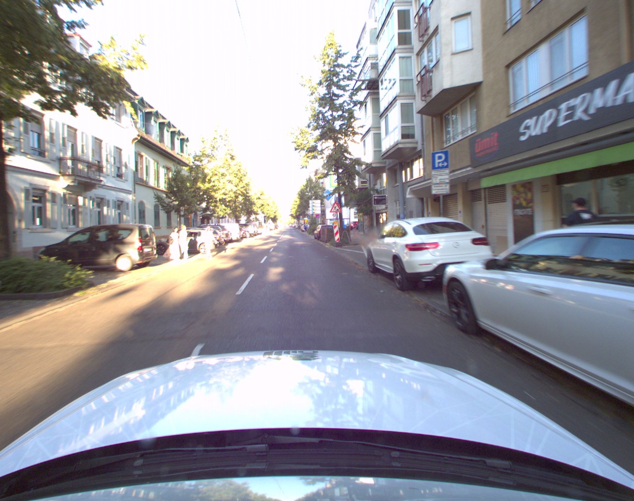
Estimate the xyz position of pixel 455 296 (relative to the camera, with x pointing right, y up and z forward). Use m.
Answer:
(2.01, -0.65, 5.32)

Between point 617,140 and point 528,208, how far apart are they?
169 inches

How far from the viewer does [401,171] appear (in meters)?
23.5

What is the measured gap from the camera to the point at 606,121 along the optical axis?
6984 millimetres

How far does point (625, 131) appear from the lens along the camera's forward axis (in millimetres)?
7118

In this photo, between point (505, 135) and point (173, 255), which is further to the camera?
point (173, 255)

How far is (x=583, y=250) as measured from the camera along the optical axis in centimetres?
321

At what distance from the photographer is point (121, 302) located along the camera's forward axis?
285 inches

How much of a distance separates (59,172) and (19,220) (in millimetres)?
3732

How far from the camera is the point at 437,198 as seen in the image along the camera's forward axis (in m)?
18.4

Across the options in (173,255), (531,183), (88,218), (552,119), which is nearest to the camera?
(552,119)

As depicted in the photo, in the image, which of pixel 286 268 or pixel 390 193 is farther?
pixel 390 193

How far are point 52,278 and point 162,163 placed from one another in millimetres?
26216

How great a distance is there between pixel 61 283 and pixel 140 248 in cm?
447

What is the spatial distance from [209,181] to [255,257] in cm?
1951

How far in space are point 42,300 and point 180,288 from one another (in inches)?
120

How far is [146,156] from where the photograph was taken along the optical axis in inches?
1079

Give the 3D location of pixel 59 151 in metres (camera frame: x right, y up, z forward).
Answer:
(-13.81, 5.18, 16.51)

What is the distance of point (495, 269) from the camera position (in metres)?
4.29

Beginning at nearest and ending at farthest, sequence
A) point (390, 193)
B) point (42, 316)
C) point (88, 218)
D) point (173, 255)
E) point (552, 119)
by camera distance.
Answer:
point (42, 316)
point (552, 119)
point (173, 255)
point (88, 218)
point (390, 193)

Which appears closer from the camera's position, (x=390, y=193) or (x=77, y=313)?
(x=77, y=313)

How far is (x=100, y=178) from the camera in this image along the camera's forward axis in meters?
20.5

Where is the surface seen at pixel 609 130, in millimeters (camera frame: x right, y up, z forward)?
(5753, 2378, 7131)
